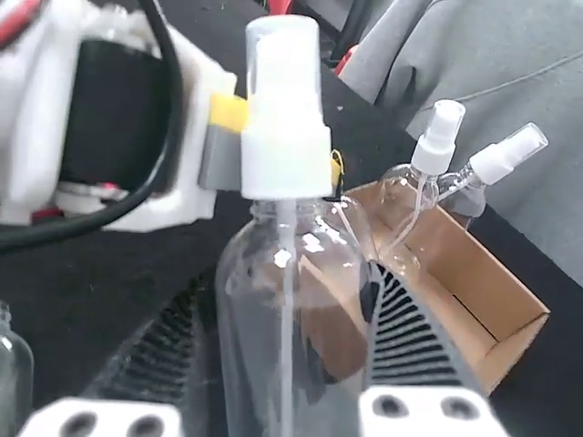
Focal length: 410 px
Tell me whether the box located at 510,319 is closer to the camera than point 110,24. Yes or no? no
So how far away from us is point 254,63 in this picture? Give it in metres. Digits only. 0.106
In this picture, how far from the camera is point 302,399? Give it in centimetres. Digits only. 10.8
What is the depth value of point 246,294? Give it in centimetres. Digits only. 10.5
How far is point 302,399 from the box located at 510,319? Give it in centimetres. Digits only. 26.7
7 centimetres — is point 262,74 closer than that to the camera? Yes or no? no
